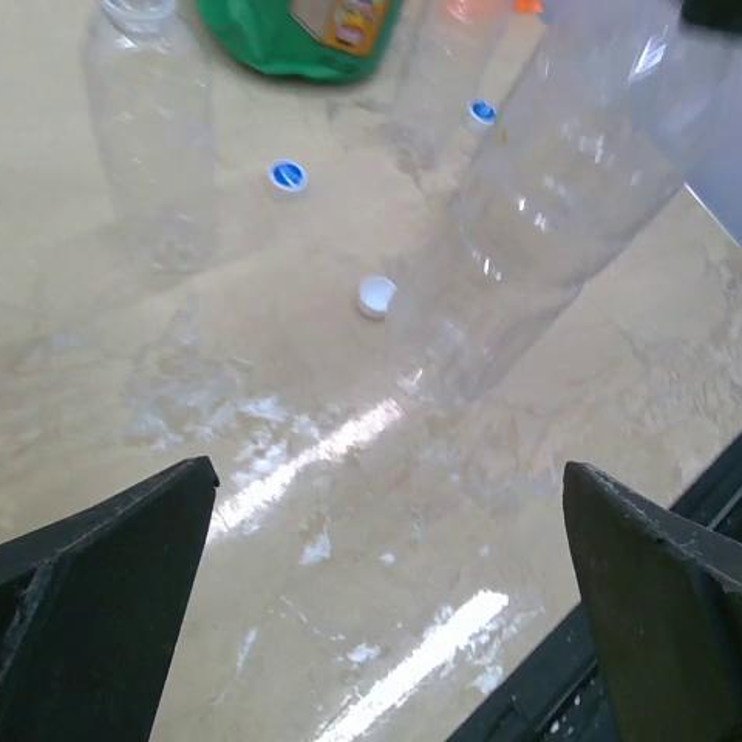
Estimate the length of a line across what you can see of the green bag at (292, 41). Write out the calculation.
True size ≈ 14.5 cm
Edge pixels: (220, 41), (388, 41)
Size in pixels = 388 - 220 = 168 px
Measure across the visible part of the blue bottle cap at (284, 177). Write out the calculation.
True size ≈ 3.0 cm
Edge pixels: (268, 177), (306, 177)
Size in pixels = 306 - 268 = 38 px
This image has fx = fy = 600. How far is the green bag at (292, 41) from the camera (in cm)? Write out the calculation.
Distance = focal length × true size / size in pixels = 600 × 14.5 / 168 = 51.8 cm
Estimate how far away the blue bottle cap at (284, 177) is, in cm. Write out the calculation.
Distance = focal length × true size / size in pixels = 600 × 3.0 / 38 = 47.4 cm
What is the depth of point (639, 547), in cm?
10.0
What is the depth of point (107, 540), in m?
0.10
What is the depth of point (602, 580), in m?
0.12
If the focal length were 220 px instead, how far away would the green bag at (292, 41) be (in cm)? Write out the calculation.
Distance = focal length × true size / size in pixels = 220 × 14.5 / 168 = 19.0 cm
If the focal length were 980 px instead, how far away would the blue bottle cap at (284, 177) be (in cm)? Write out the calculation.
Distance = focal length × true size / size in pixels = 980 × 3.0 / 38 = 77.4 cm
